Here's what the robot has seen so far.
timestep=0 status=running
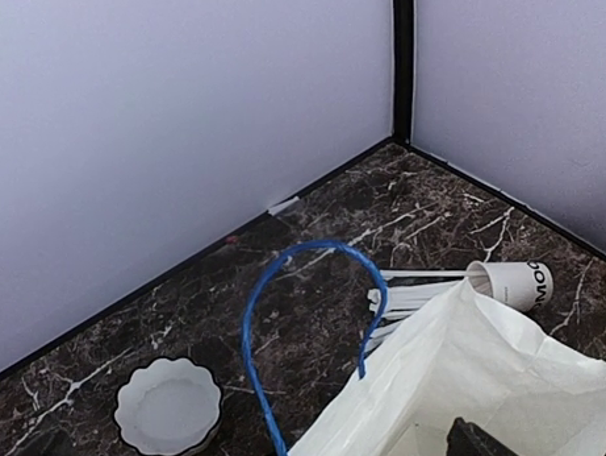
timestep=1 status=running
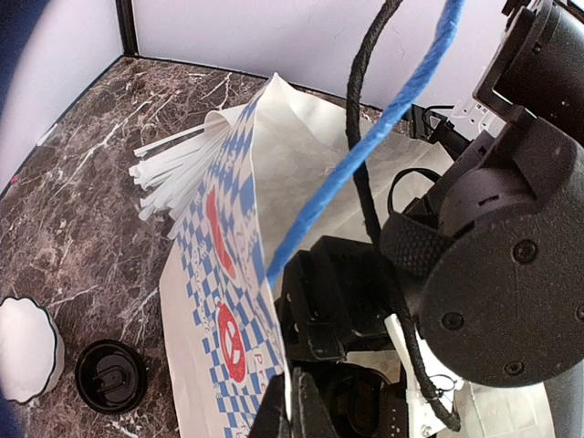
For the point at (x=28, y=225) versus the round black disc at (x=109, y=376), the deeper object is the point at (x=28, y=225).
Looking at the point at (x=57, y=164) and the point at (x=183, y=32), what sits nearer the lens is the point at (x=57, y=164).
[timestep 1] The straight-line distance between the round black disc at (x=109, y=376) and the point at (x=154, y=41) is 30.1 inches.
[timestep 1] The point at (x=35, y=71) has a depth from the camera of 16.4 inches.
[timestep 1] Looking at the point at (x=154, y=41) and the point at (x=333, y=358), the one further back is the point at (x=154, y=41).
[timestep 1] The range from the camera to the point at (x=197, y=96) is 22.8 inches.
